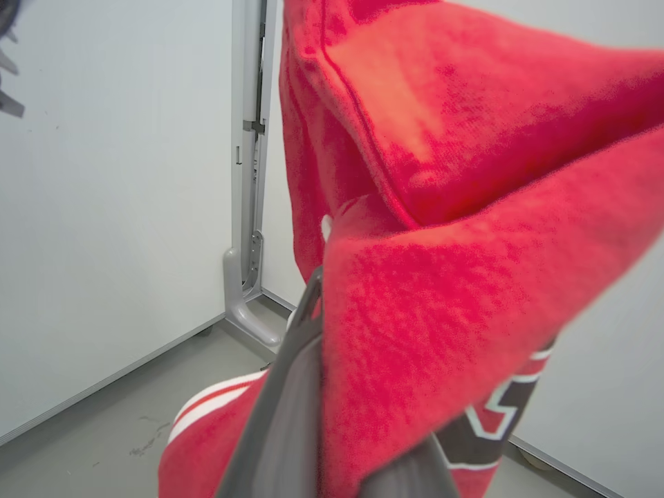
Is the distance from the camera to point column 543, row 414 smaller than the distance from the camera to point column 92, row 221?
=> no
Which would the camera see as farther away: point column 543, row 408 or point column 0, row 261?
=> point column 543, row 408
What is the depth value of point column 12, row 333 (inches)? A rough figure will do.
=> 17 inches
